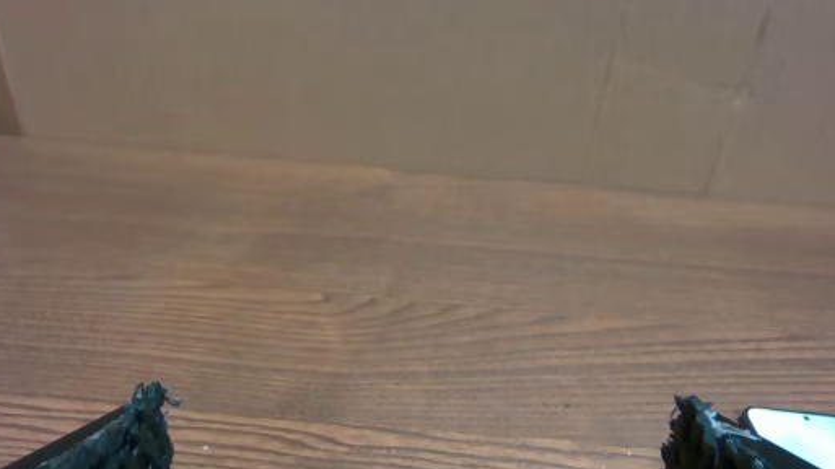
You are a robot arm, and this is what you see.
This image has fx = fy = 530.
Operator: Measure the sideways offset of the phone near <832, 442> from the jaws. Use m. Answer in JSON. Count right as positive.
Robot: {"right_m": 0.236}
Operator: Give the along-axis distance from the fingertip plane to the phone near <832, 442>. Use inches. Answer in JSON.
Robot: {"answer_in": 5.9}
